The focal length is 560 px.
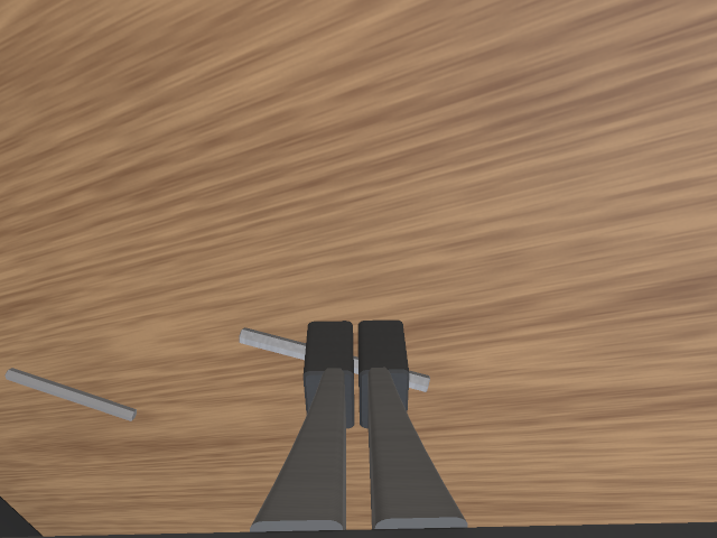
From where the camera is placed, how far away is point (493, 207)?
4.81 inches

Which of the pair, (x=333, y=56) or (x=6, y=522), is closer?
(x=333, y=56)

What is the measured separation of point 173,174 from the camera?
0.136 metres

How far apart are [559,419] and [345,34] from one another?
0.389 ft

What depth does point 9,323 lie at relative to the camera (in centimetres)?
19.0

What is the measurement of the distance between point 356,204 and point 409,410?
74 mm

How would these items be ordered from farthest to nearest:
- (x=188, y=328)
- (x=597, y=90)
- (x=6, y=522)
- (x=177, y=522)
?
(x=6, y=522) > (x=177, y=522) > (x=188, y=328) > (x=597, y=90)

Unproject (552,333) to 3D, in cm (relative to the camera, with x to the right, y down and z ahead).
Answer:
(4.9, 1.6, 14.0)

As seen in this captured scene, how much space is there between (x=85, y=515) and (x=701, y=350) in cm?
28.0

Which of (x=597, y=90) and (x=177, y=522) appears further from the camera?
(x=177, y=522)

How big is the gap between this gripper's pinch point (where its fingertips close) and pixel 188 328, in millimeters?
73

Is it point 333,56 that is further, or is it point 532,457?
point 532,457

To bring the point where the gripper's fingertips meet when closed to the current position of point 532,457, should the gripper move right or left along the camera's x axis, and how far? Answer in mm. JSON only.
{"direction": "right", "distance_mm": 54}

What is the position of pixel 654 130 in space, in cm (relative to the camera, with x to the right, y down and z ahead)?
(5.6, -2.6, 10.5)

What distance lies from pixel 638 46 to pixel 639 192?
2.9 centimetres

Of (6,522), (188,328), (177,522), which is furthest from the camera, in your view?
(6,522)

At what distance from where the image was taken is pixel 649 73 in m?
0.099

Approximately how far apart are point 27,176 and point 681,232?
158 millimetres

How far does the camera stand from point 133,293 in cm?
16.6

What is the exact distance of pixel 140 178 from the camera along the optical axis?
13.9cm

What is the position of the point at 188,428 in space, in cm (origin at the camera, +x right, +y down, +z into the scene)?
(-6.3, 5.9, 20.6)

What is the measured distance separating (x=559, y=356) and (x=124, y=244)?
4.74 inches

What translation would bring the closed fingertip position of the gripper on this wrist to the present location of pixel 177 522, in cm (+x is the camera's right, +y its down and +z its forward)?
(-8.3, 10.1, 14.0)

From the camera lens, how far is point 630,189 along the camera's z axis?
113mm

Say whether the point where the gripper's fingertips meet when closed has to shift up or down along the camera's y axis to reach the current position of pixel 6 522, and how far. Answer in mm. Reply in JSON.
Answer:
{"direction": "down", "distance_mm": 114}

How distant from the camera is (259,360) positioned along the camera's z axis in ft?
0.565

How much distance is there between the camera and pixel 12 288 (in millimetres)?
177
